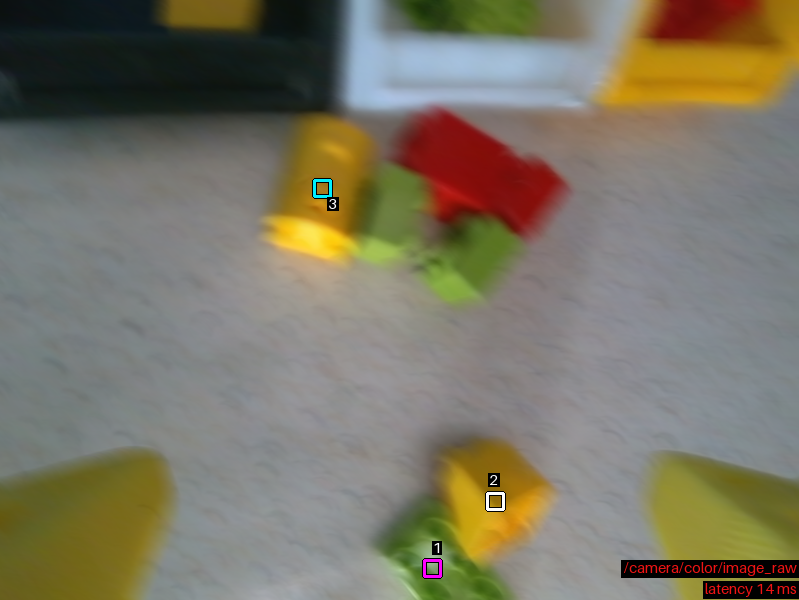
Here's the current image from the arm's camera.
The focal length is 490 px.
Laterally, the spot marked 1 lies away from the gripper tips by 1.1 centimetres to the right.
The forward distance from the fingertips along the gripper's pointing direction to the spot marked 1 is 5.8 centimetres.
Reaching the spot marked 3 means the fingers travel 3.1 centimetres to the left, 2.8 centimetres up and 10.9 centimetres forward.
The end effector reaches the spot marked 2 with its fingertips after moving 3.3 centimetres to the right, 7.6 centimetres down and 6.0 centimetres forward.
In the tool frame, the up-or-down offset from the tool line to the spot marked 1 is 11.3 centimetres down.
